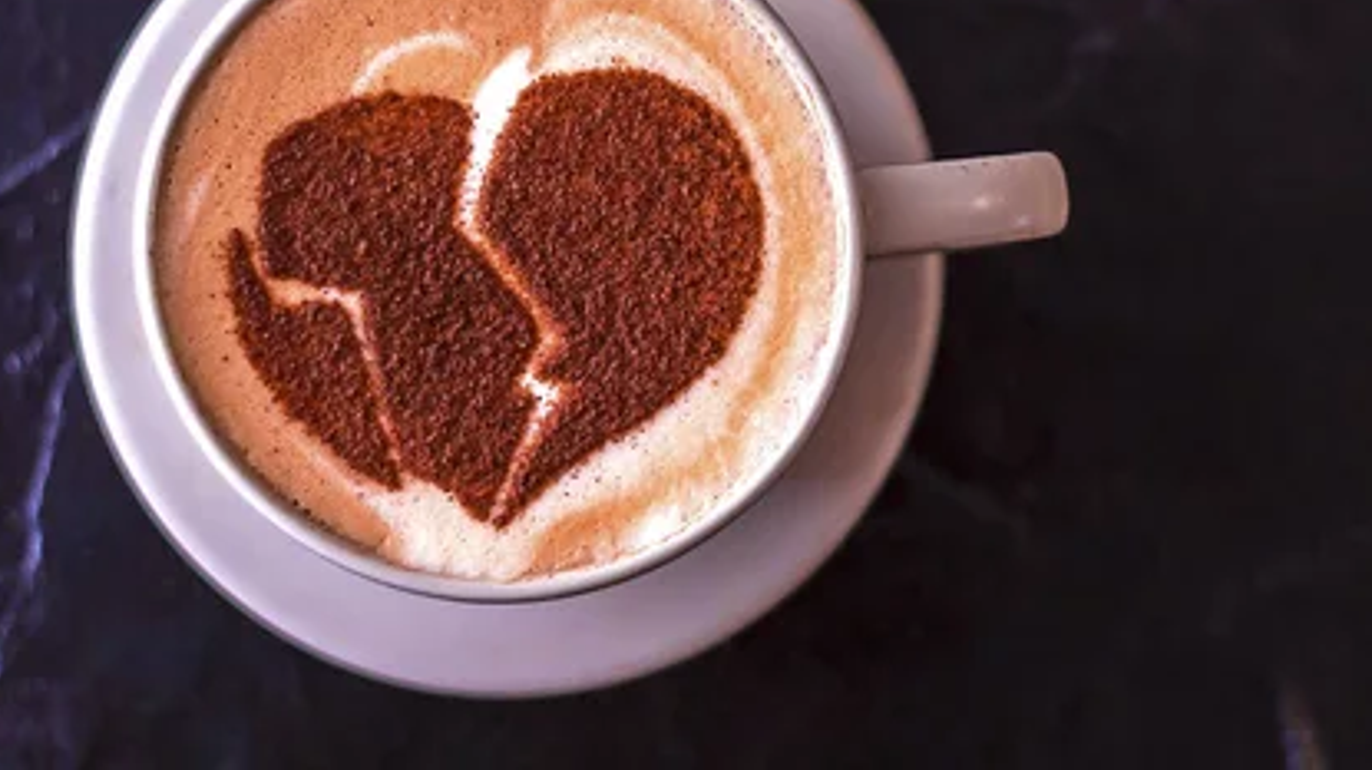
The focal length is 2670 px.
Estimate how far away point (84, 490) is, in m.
0.418
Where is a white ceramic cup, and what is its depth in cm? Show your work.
Pixel: (857, 239)
Opposite edges: (137, 272), (1062, 193)
Span in pixels = sqrt((1062 - 137)**2 + (272 - 193)**2) = 928 px
True span ~ 12.8 cm
Depth = focal length * true span / span in pixels = 2670 * 12.8 / 928 = 36.8 cm
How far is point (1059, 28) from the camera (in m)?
0.433
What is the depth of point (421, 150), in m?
0.350
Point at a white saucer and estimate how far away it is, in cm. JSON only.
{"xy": [563, 622], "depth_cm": 38.7}
